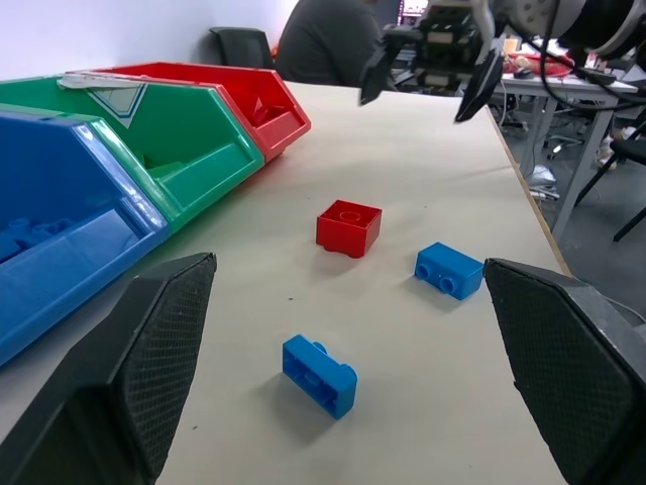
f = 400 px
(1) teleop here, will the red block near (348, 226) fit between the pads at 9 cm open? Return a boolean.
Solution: true
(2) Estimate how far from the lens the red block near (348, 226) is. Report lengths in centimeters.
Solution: 24.0 cm
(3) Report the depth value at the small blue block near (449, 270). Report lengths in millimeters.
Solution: 214 mm
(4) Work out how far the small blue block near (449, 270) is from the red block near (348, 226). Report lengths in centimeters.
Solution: 6.4 cm
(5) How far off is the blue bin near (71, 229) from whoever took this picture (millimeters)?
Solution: 168 mm
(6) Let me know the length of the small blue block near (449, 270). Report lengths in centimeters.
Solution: 3.7 cm
